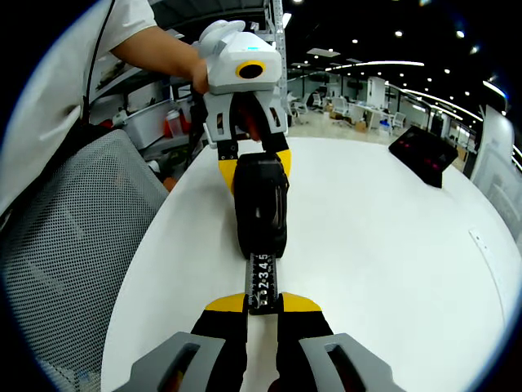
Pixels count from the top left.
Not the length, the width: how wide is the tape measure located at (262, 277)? 2 centimetres.
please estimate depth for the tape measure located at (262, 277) 13 centimetres.
